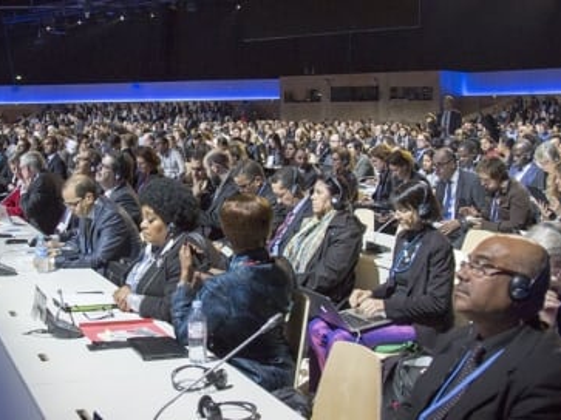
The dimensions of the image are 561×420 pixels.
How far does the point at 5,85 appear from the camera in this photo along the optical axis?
1212 inches

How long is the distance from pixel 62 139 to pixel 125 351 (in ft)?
36.7

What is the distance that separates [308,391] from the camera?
3.92 metres

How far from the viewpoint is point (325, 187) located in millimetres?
5004

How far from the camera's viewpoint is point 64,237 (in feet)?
21.7

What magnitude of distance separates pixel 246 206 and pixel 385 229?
4570 mm

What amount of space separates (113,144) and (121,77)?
764 inches

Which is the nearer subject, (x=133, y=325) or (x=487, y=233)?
(x=133, y=325)

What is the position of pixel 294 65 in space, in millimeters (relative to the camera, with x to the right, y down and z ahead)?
(394, -4136, 27985)

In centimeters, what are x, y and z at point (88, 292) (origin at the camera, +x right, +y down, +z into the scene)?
(-88, 38, 447)

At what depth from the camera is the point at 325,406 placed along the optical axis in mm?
2829

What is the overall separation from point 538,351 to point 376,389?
2.18 feet

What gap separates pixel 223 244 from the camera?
650cm

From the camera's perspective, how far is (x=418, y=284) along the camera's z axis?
4.29m

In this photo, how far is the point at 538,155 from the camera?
7753 mm

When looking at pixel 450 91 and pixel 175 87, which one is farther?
pixel 175 87

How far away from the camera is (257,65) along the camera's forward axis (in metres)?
28.6

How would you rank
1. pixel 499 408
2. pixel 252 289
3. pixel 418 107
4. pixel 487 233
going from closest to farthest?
pixel 499 408 → pixel 252 289 → pixel 487 233 → pixel 418 107

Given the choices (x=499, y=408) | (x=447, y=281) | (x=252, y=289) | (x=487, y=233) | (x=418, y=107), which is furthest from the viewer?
(x=418, y=107)

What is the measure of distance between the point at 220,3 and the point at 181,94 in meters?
2.93

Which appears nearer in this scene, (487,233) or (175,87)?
(487,233)

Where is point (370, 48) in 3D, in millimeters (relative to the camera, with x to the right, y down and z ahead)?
(2405, -4343, 26389)

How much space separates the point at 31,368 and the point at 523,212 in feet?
13.2
